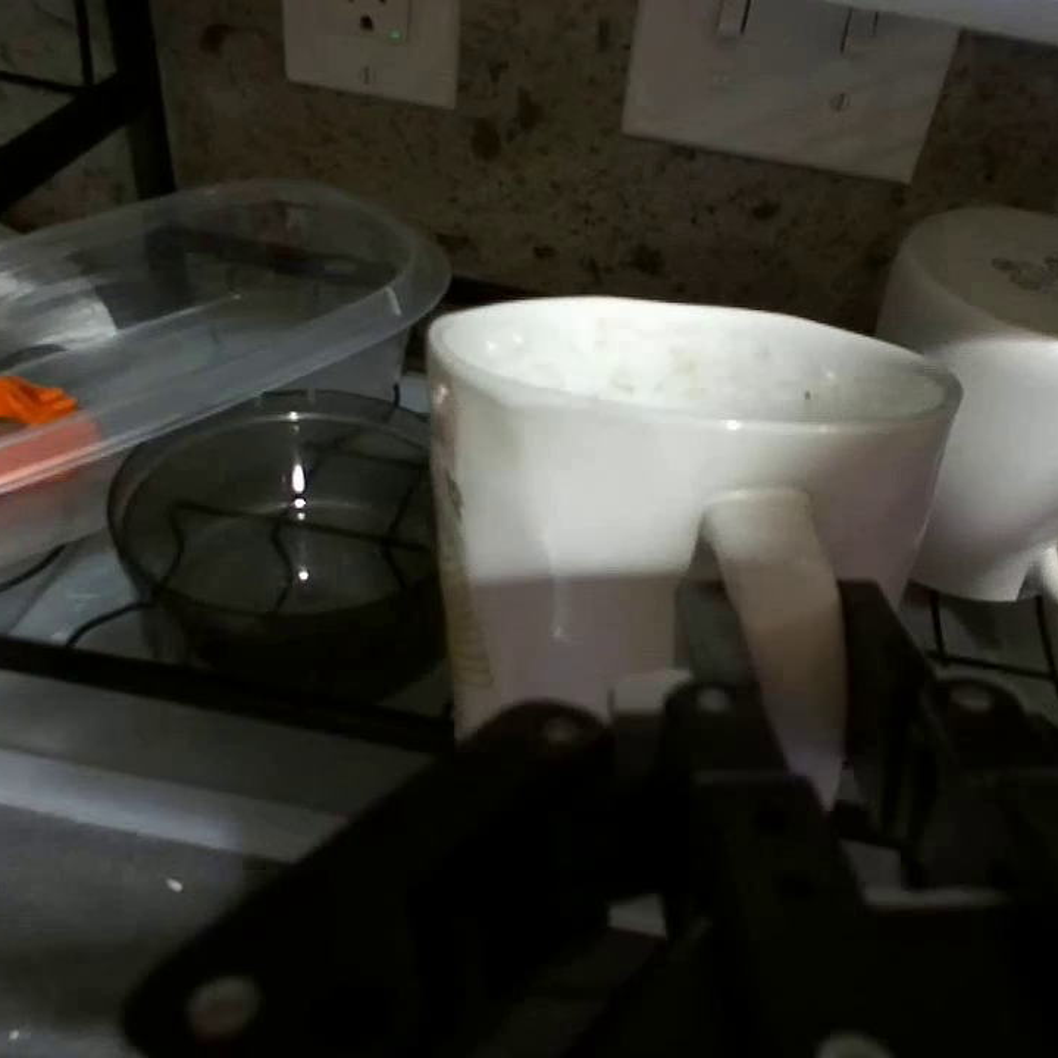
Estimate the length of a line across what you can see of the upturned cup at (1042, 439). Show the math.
True size ~ 12.4 cm
Endpoints: (1036, 587), (1053, 217)
Apparent size = sqrt((1053 - 1036)**2 + (587 - 217)**2) = 370 px
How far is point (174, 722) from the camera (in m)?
0.310
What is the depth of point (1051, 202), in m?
0.417
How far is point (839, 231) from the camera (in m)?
0.438
